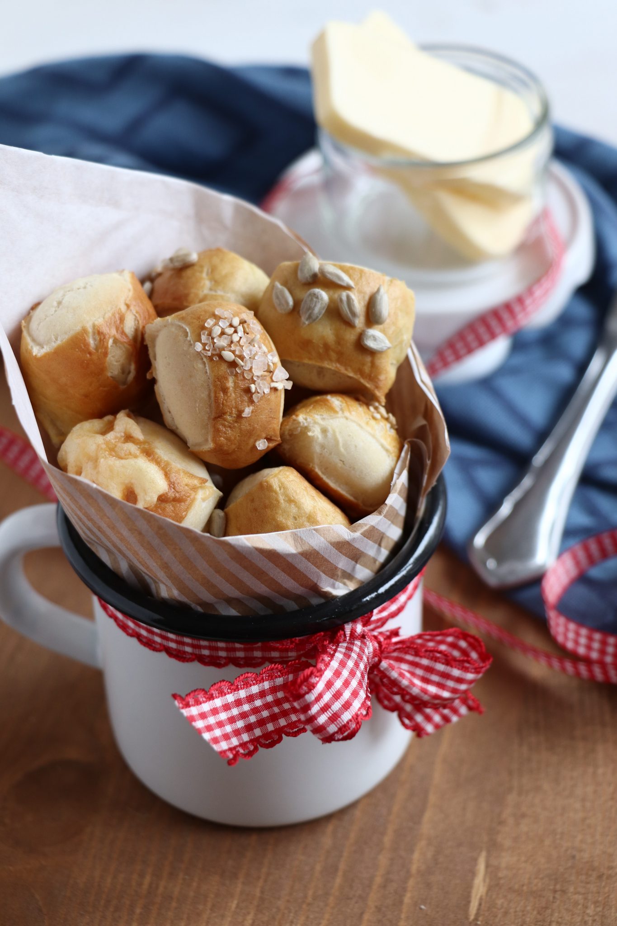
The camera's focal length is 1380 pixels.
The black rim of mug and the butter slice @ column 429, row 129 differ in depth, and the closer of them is the black rim of mug.
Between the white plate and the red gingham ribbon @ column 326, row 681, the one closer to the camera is the red gingham ribbon.
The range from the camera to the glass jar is 17.1 in.
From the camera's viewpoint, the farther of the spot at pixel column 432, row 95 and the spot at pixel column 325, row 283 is the spot at pixel column 432, row 95.
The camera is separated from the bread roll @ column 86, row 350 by 11.9 in.
